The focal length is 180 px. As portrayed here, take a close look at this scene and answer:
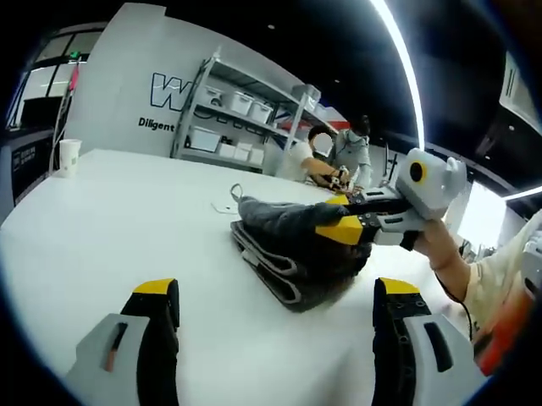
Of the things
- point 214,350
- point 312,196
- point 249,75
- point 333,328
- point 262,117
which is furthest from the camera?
point 262,117

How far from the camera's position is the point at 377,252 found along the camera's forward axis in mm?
411

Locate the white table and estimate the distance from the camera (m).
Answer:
[127, 220], 0.201 m

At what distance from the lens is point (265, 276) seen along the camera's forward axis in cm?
20.5

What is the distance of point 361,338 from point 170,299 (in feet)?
0.614

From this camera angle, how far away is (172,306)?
0.253ft

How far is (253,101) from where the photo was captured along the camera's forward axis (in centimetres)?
202.1

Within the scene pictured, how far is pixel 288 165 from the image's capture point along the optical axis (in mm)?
1592

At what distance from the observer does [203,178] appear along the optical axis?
23.72 inches

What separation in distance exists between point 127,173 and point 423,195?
619 mm

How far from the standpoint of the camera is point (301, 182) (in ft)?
5.145

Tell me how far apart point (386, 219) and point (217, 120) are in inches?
108.16

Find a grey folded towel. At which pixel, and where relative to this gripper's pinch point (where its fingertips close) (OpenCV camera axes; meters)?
(284,253), offset (0.014, 0.010, 0.083)

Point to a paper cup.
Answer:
[69,157]

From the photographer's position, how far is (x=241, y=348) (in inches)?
4.16

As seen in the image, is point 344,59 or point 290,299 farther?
point 344,59

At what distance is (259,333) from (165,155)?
8.504ft

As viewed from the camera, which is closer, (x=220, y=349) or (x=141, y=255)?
(x=220, y=349)

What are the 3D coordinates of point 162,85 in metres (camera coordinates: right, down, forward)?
(-1.488, -1.546, 1.647)

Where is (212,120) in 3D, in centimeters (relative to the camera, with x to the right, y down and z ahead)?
(-92.7, -121.9, 235.6)
